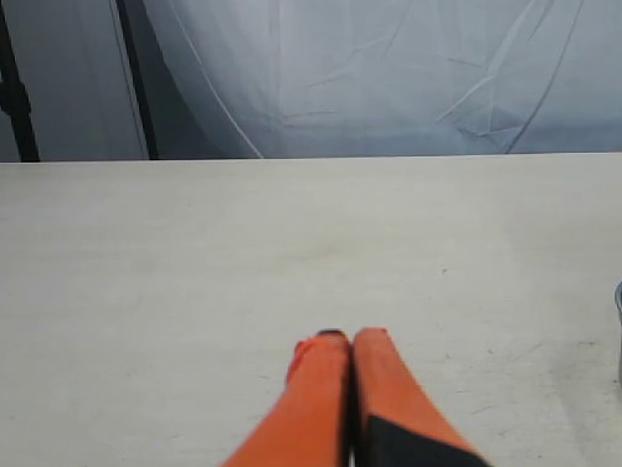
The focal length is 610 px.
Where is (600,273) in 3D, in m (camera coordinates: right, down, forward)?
(0.228, 0.032, 0.475)

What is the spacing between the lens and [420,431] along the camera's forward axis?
8.1cm

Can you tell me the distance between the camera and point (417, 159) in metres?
0.686

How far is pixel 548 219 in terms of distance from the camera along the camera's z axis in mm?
554

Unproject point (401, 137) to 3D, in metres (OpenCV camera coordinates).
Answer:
(0.113, -0.120, 0.751)

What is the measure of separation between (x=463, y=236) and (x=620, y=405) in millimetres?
208

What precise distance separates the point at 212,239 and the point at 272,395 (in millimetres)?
208

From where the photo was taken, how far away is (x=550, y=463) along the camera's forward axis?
12.95 inches

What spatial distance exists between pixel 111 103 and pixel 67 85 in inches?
3.00

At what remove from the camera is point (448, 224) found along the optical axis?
55.5 cm

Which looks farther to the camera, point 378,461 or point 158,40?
point 158,40

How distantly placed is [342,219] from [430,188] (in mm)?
110

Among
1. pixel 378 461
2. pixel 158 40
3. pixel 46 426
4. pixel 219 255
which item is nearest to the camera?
pixel 378 461

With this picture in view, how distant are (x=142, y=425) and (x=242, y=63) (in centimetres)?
48.7

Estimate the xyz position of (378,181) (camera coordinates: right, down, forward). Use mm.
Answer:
(71, -55, 641)

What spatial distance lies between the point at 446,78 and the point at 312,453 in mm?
689

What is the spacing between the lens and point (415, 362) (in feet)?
1.322

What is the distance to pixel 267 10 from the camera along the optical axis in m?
0.692

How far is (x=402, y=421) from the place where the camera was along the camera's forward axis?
8.3 centimetres

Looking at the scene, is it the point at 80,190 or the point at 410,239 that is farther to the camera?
the point at 80,190

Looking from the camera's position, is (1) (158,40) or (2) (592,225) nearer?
(2) (592,225)

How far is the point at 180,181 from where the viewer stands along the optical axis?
2.194 feet

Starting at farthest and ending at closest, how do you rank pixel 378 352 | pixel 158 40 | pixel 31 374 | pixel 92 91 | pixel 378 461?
pixel 92 91 > pixel 158 40 > pixel 31 374 > pixel 378 352 > pixel 378 461
